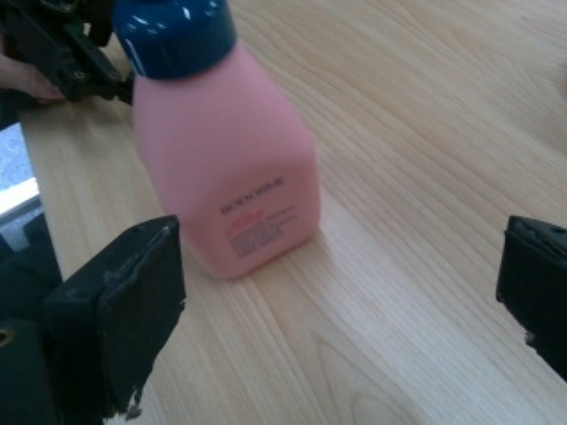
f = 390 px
Which is further off, pixel x=477, y=236 or the bottle located at x=224, y=167? Reply in plain English.
=> Looking at pixel x=477, y=236 and the bottle located at x=224, y=167, the one further back is pixel x=477, y=236.
What's the range from the camera to pixel x=472, y=300 (cm)? Reply in plain English.
=> Pixel x=472, y=300 lies at roughly 17.9cm from the camera.
For pixel x=553, y=385 and pixel x=348, y=190, which is farther from the camera? Reply in plain English.
=> Between pixel x=553, y=385 and pixel x=348, y=190, the more distant from the lens is pixel x=348, y=190.
